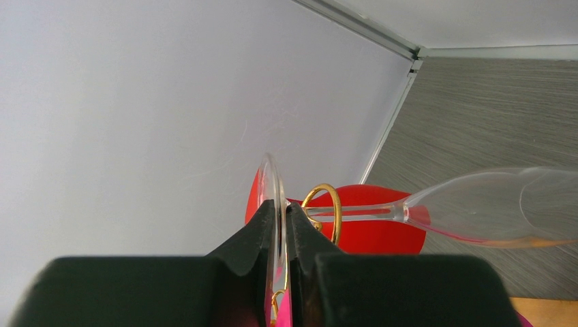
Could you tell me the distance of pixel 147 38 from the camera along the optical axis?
561 mm

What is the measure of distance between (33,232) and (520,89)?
0.957 metres

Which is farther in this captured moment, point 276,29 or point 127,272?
point 276,29

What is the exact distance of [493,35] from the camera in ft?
1.480

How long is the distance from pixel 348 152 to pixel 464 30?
365mm

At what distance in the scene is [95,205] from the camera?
0.654m

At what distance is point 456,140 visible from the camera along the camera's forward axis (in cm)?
49.8

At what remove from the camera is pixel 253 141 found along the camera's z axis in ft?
2.273

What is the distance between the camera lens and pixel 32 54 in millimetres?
524

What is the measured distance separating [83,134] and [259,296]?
66.7 centimetres

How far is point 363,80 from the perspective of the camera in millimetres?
703

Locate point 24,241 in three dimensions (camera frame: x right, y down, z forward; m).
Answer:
(-0.576, 0.165, 0.645)

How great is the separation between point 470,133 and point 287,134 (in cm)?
37.7

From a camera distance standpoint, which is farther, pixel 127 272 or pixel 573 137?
pixel 573 137

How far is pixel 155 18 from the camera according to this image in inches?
21.73

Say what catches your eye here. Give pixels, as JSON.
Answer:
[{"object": "clear wine glass", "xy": [491, 204]}]

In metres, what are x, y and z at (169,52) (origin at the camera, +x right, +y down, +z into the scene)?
(-0.230, -0.227, 0.580)

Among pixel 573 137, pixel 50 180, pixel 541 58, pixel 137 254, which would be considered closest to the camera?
pixel 573 137
